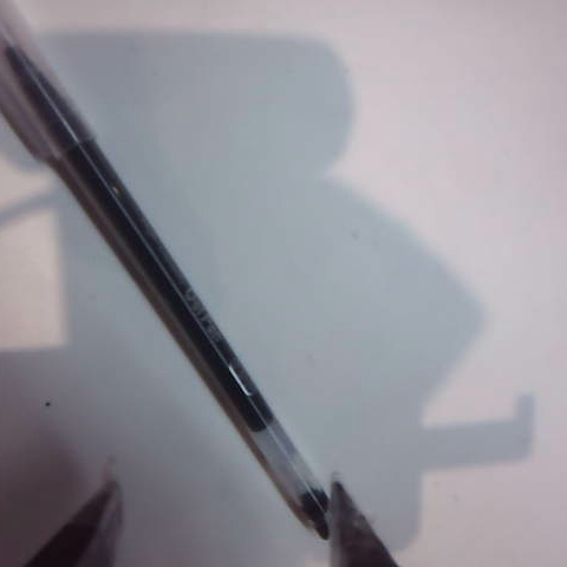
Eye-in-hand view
What is the two-direction offset between the gripper axis and the pen at pixel column 168, row 279? (in meters) Number only. Use signs: + is left and down. Answer: (0.017, -0.016)
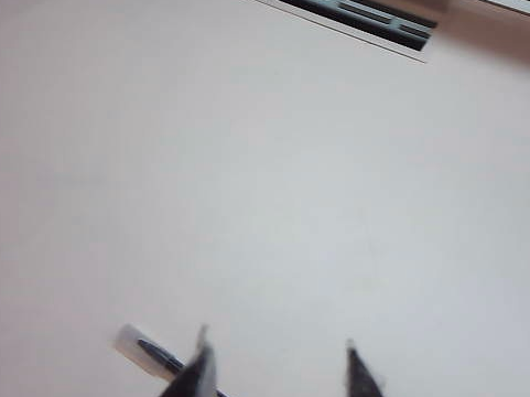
What is the two-direction offset between the gripper axis and the pen at pixel column 162, row 361? (in meters) Number only. Positive means left and down. Answer: (0.089, 0.173)
